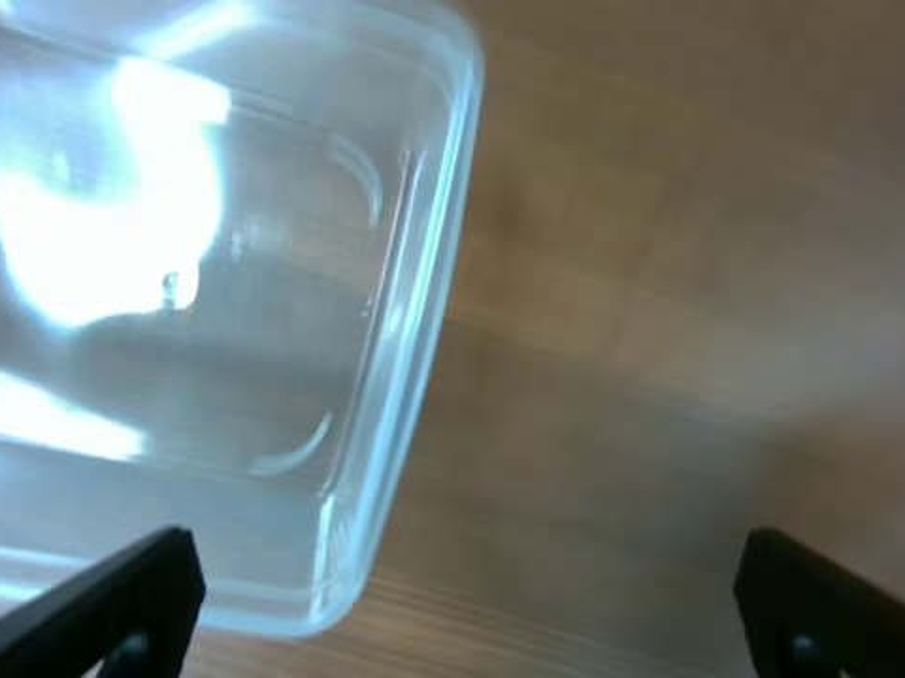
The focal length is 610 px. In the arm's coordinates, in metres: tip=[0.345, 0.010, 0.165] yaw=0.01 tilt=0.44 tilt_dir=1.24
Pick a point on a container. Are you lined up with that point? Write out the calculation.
Container: pixel (168, 168)
Going straight down, the gripper lands at: (411, 400)
Gap right in the image ≈ -0.099 m
Gap up in the image ≈ 0.096 m
Image right, in the arm's axes = (cos(yaw), sin(yaw)) = (cos(0.01), sin(0.01)) = (1.000, 0.010)
Image up, in the arm's axes = (-sin(yaw), cos(yaw)) = (-0.010, 1.000)
Move = gap right × image right + gap up × image up = -0.099 × (1.000, 0.010) + 0.096 × (-0.010, 1.000) = (-0.100, 0.095) m
Target = tip + move = (0.345, 0.010) + (-0.100, 0.095) = (0.245, 0.105) m
Length of the move = √((-0.100)² + 0.095²) = 0.138 m
Lined up (within 0.02 m)? 0.138 ≥ 0.02, so no
